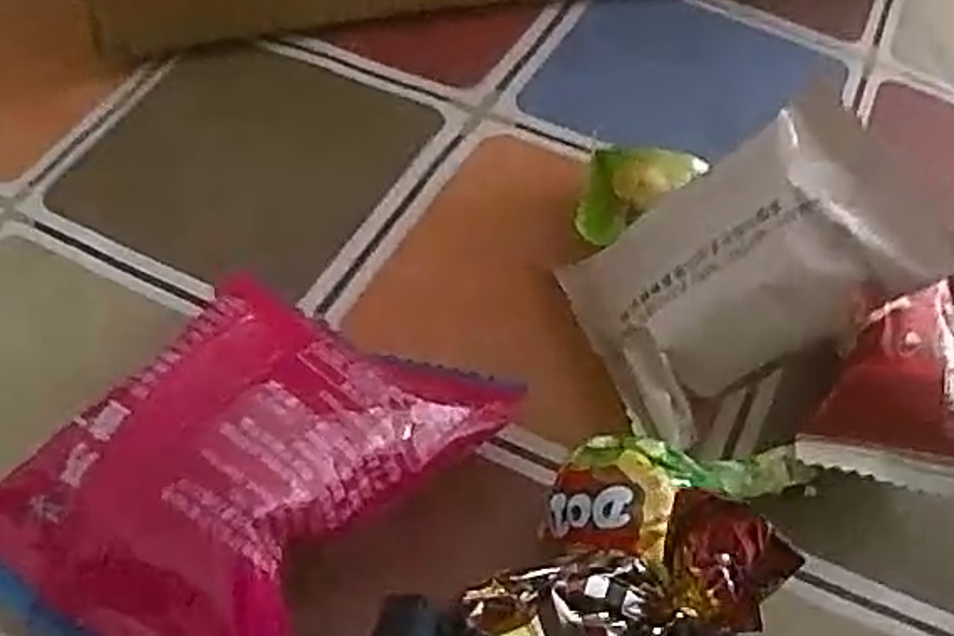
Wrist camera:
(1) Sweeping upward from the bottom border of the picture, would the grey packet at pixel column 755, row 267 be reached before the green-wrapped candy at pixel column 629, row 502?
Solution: no
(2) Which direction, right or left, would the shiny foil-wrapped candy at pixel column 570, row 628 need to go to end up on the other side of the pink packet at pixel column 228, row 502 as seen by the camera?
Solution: left
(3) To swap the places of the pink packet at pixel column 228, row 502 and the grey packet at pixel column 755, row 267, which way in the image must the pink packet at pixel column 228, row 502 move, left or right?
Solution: right
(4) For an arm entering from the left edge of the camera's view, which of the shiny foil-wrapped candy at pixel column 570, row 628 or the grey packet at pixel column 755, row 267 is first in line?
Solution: the shiny foil-wrapped candy
